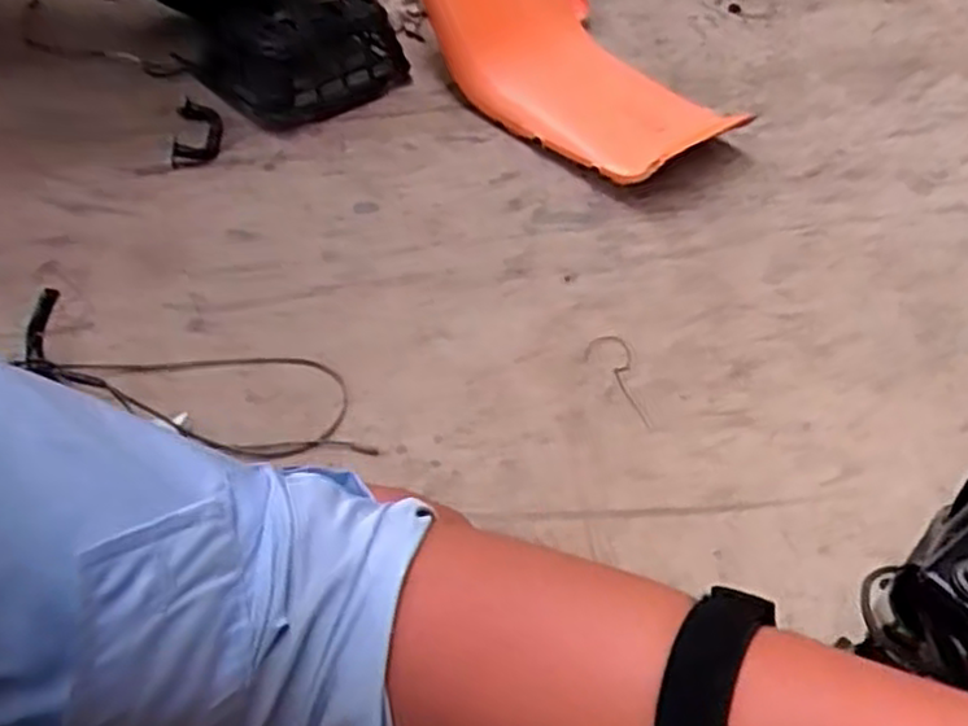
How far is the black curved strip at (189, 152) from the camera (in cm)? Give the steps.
Endpoints: (187, 96), (187, 167)
Physical span ≈ 11.0 cm
Span in pixels = 167 - 96 = 71 px
Focal length ≈ 910 px
Distance = focal length × physical span / span in pixels = 910 × 11.0 / 71 = 141.0 cm
